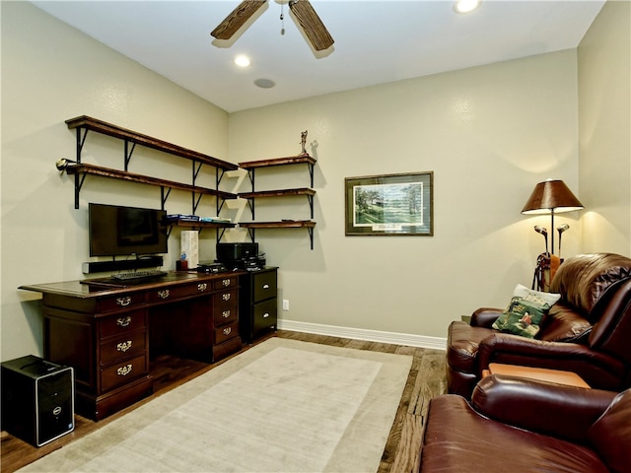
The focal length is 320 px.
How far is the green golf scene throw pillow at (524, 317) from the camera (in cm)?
212.9
